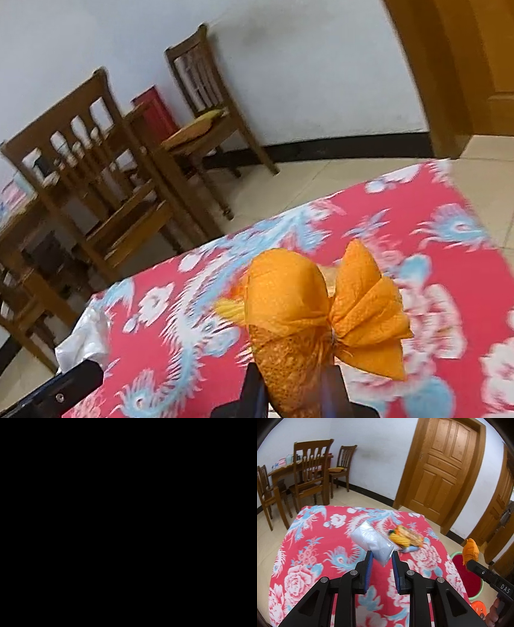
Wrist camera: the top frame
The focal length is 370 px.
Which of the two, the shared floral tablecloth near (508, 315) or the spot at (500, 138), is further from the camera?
spot at (500, 138)
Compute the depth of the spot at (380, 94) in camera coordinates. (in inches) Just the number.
57.3
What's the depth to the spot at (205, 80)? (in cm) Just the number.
193.2
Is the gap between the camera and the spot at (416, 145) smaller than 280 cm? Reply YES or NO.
YES
